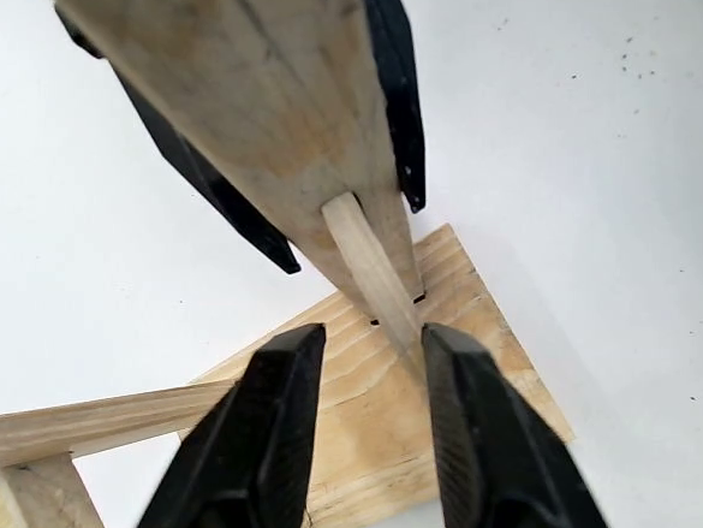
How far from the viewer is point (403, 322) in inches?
3.82

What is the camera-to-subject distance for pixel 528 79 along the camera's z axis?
0.23 meters

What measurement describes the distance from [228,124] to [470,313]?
0.565 feet

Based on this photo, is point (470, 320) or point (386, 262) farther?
point (470, 320)

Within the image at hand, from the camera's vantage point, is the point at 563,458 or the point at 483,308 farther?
the point at 483,308

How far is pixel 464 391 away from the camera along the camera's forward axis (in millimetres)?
65

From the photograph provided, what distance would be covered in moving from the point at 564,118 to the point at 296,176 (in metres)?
0.20

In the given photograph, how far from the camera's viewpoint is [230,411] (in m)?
0.06

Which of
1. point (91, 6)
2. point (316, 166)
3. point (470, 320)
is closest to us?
point (91, 6)

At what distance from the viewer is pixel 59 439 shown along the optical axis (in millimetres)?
110

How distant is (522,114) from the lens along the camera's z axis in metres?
0.22

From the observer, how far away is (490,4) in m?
0.23

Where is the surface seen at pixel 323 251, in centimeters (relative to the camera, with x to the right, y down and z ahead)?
(-0.8, -0.4, 11.4)

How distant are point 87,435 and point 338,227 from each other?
0.11m

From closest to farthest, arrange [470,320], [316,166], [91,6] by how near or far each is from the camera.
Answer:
[91,6] < [316,166] < [470,320]

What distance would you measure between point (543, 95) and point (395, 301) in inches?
7.64

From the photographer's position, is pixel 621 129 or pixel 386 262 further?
pixel 621 129

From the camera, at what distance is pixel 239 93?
67 mm

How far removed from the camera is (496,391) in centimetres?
6.4

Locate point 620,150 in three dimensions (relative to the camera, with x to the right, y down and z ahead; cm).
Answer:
(15.1, -6.3, 20.7)

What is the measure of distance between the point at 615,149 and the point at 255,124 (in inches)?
8.59

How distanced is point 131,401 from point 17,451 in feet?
0.13

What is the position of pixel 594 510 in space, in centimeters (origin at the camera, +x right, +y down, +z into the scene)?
(3.9, 3.9, 5.3)
